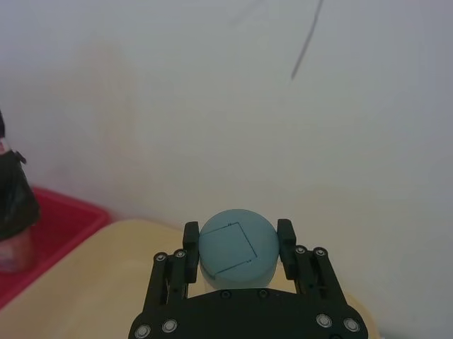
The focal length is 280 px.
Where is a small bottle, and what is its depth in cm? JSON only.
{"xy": [238, 249], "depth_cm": 15.7}
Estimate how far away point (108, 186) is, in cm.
41.3
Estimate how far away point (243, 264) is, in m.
0.15
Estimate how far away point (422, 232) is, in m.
0.29
